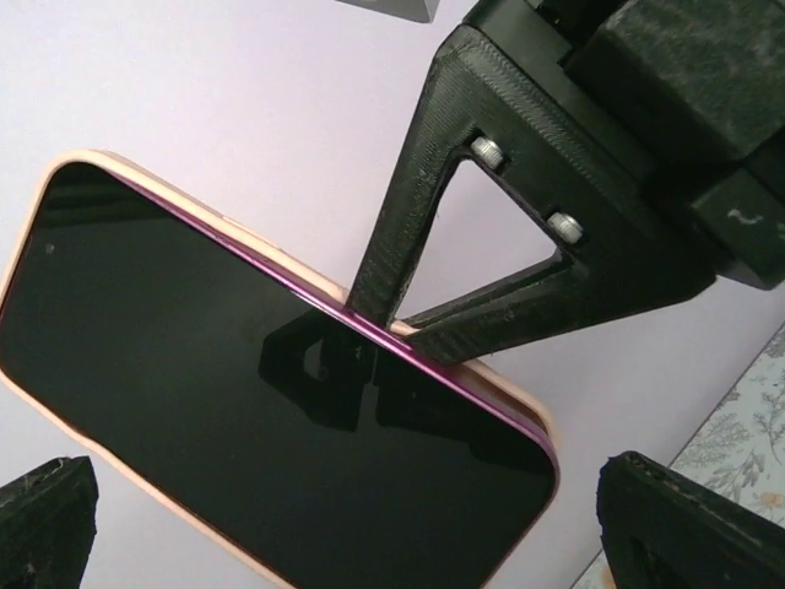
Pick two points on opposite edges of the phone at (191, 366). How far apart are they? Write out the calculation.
Actual size ~ 14.9 cm
Opposite edges: (12, 263), (509, 549)
Size in pixels = sqrt((509 - 12)**2 + (549 - 263)**2) = 573 px
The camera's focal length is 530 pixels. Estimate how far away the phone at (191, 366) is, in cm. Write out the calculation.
Distance from the camera = focal length * actual size / size in pixels = 530 * 14.9 / 573 = 13.8 cm
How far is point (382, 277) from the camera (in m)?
0.123
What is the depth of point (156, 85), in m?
0.396
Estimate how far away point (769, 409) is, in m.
0.493
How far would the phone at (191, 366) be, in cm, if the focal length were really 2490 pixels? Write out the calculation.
Distance from the camera = focal length * actual size / size in pixels = 2490 * 14.9 / 573 = 64.7 cm
